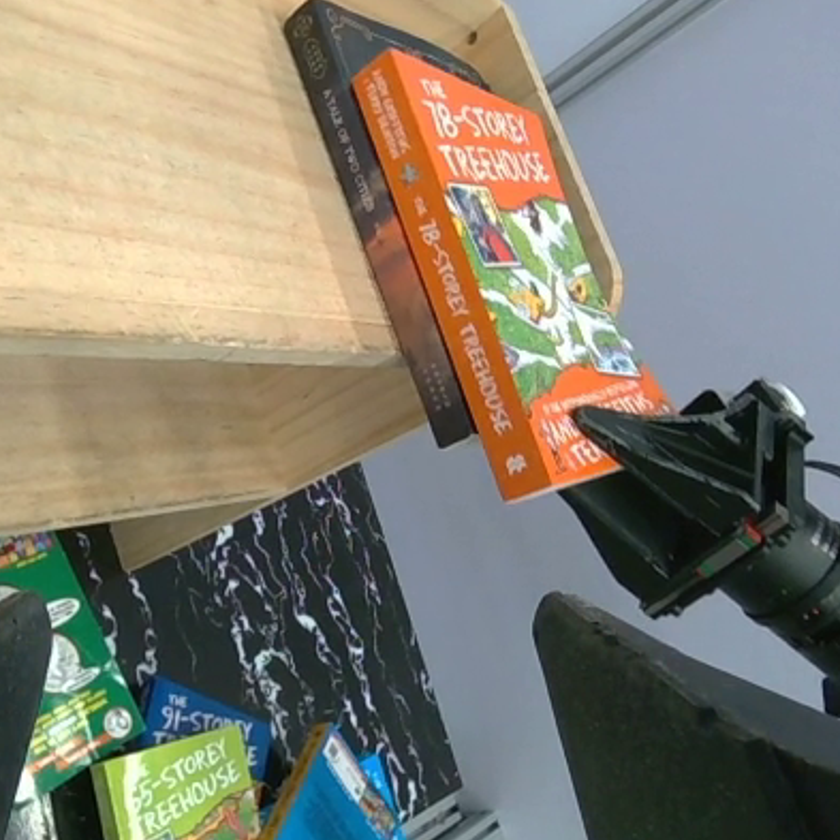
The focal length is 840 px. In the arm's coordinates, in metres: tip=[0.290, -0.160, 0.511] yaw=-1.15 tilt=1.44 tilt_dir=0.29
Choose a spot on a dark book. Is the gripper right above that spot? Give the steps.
Dark book: pixel (334, 43)
Where the gripper would land: (71, 686)
Error right in the image ≈ 0.066 m
Error up in the image ≈ 0.299 m
Image right, in the arm's axes = (cos(yaw), sin(yaw)) = (cos(-1.15), sin(-1.15)) = (0.408, -0.913)
Image up, in the arm's axes = (-sin(yaw), cos(yaw)) = (0.913, 0.408)
Move = error right × image right + error up × image up = 0.066 × (0.408, -0.913) + 0.299 × (0.913, 0.408) = (0.300, 0.062) m
Goal = tip + move = (0.290, -0.160) + (0.300, 0.062) = (0.590, -0.098) m
Distance to move = √(0.300² + 0.062²) = 0.306 m
Lined up (within 0.02 m)? 0.306 ≥ 0.02, so no
